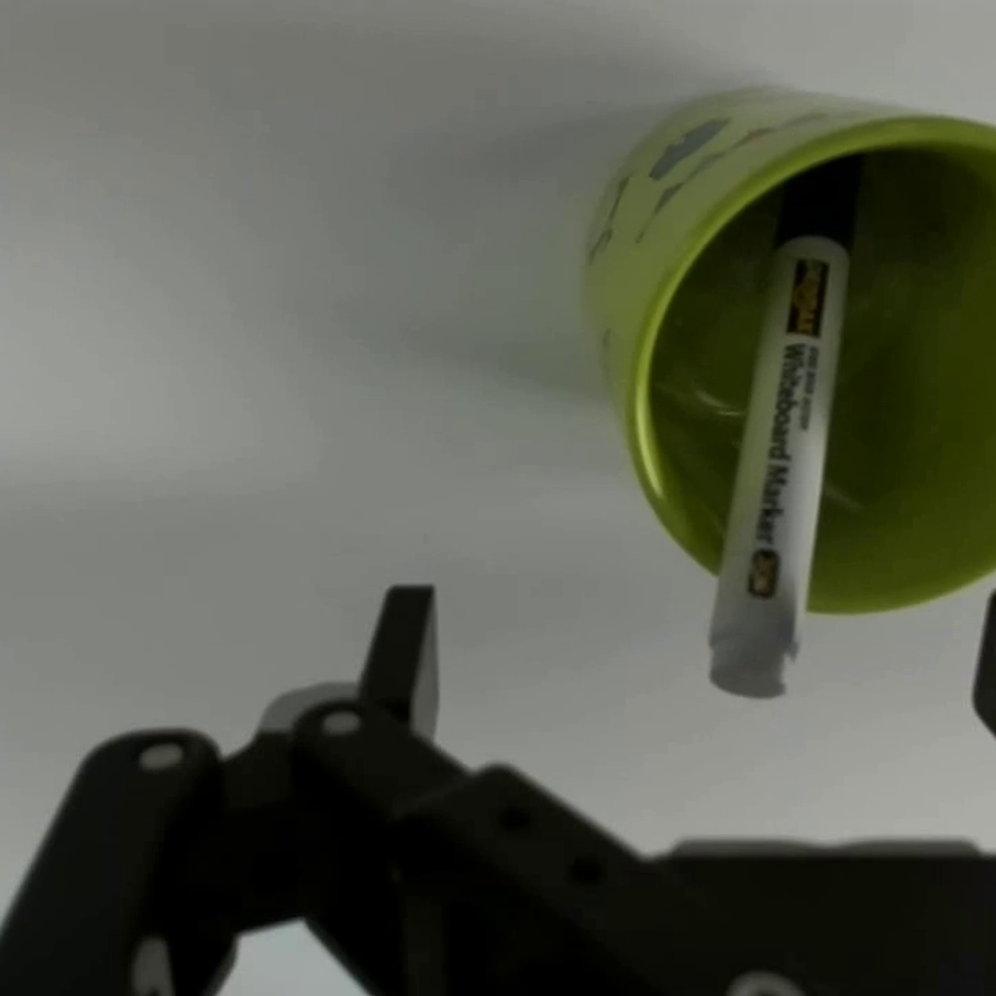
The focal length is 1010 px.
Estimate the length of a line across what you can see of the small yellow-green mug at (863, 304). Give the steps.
True size: about 8.8 cm
Opposite edges: (834, 611), (882, 107)
Size in pixels = sqrt((882 - 834)^2 + (611 - 107)^2) = 506 px
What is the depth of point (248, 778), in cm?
11.3
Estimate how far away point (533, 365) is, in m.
0.260
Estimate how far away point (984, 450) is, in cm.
19.7
